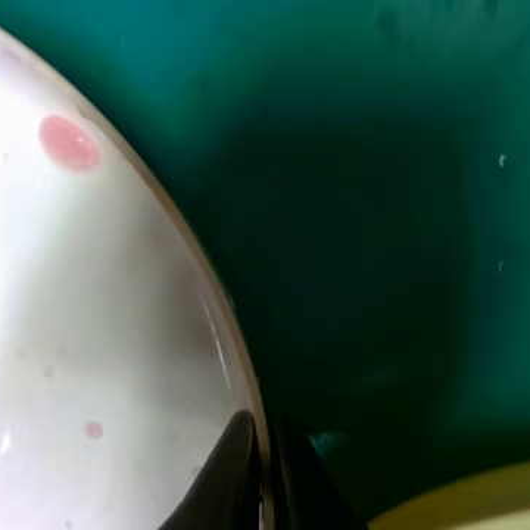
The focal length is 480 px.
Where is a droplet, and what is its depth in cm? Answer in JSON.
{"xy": [69, 146], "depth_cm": 10.2}
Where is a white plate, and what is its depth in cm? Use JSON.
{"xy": [24, 361], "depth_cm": 12.2}
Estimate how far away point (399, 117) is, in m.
0.083
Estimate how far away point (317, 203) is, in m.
0.091
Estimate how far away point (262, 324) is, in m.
0.097
